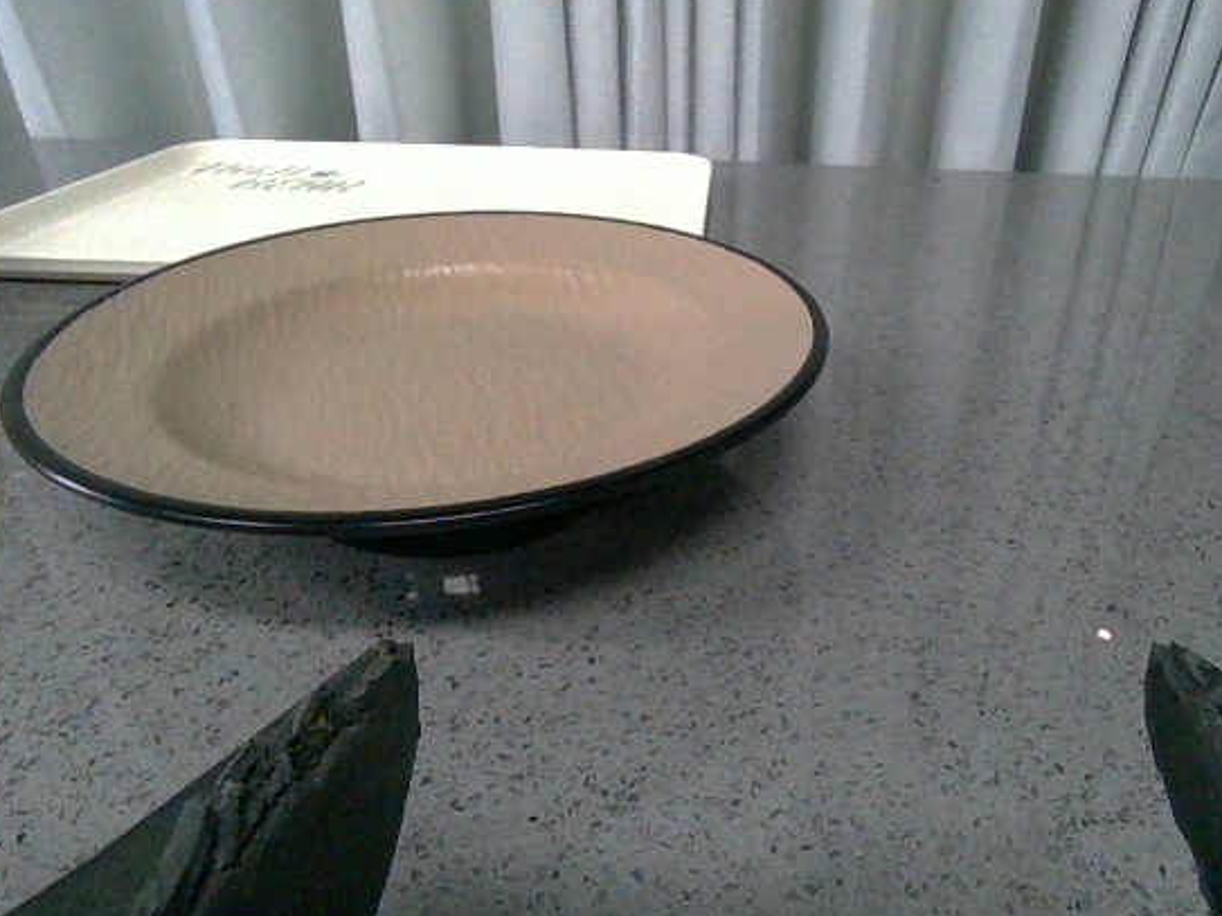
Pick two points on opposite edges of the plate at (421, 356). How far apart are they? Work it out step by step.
Actual size ≈ 20.2 cm
Opposite edges: (7, 382), (815, 382)
Size in pixels = 815 − 7 = 808 px
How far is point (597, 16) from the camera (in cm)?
64.7
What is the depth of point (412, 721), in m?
0.10
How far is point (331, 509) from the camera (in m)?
0.18
